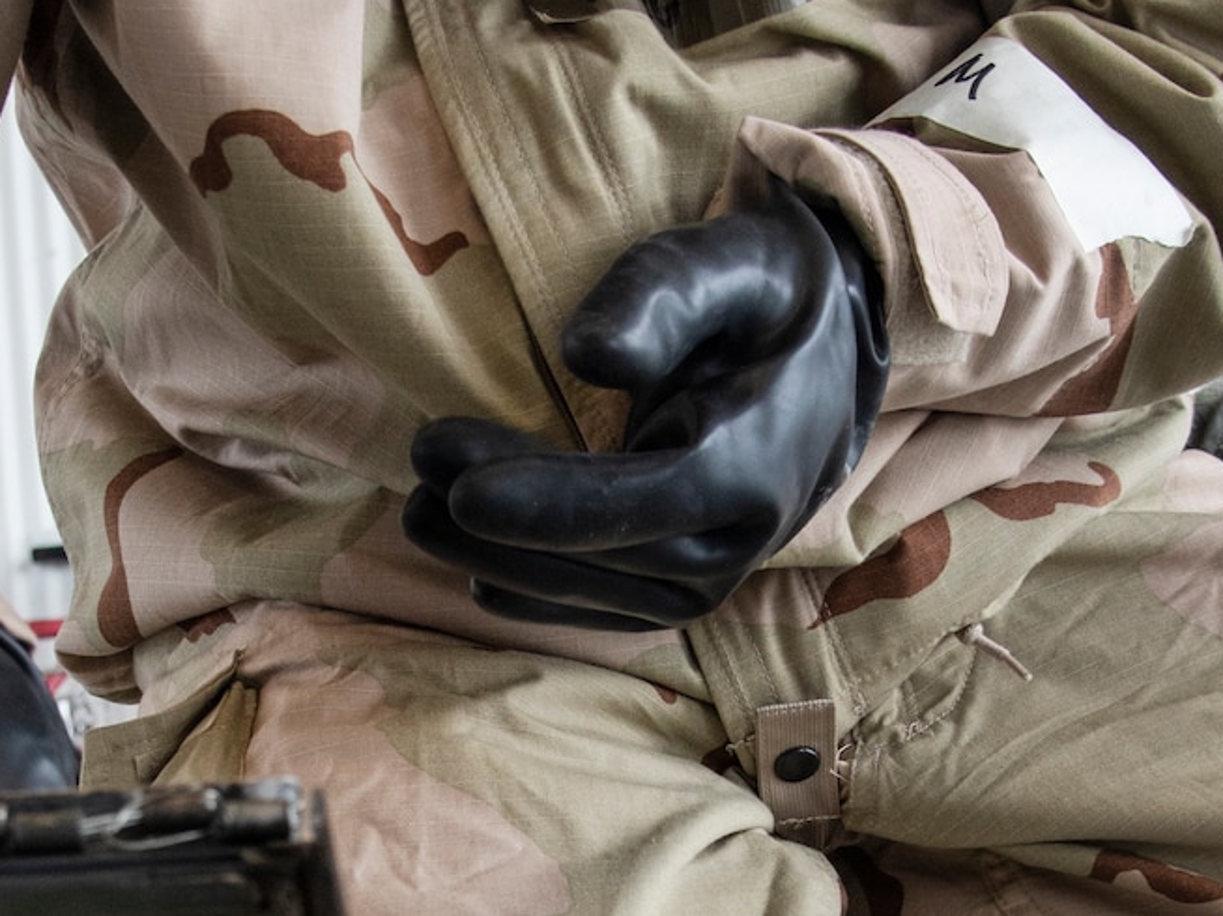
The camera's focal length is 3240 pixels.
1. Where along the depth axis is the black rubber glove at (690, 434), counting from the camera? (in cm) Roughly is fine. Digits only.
90
